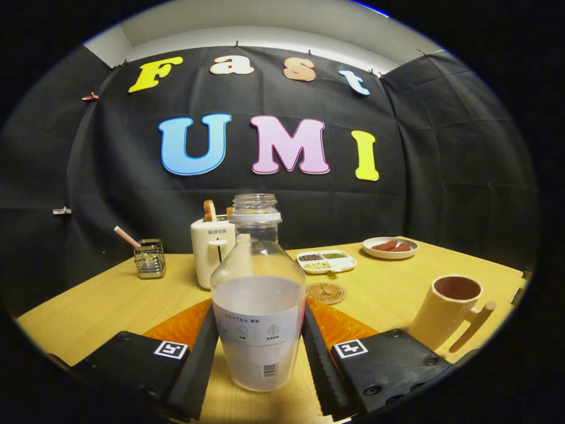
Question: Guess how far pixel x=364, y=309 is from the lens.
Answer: 279 millimetres

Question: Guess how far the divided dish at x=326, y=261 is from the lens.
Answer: 498 millimetres

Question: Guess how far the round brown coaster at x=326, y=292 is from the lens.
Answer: 351 millimetres

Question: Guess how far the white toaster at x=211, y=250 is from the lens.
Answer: 343 millimetres

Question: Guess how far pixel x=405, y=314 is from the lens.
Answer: 236 millimetres

